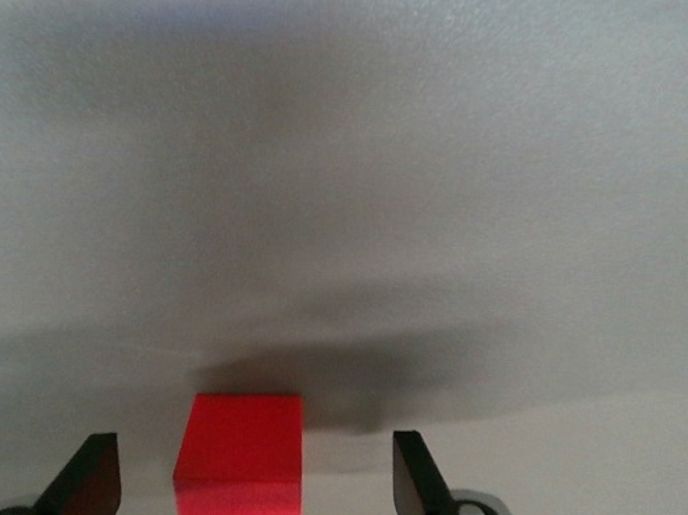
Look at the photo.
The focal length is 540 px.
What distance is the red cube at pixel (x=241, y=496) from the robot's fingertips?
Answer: 1.9 cm
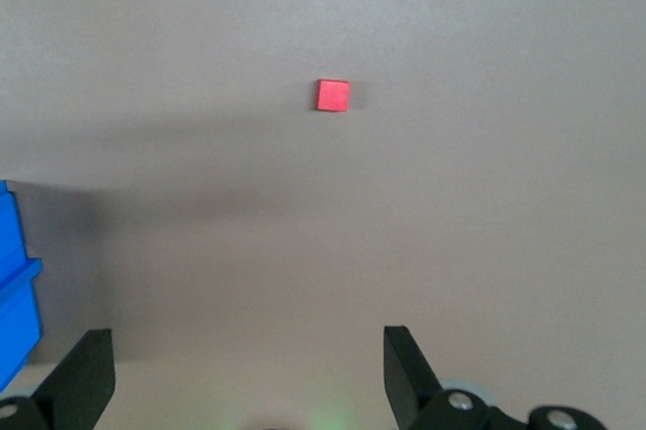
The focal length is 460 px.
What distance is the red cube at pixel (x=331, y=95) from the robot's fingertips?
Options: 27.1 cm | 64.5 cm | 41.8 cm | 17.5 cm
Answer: 41.8 cm
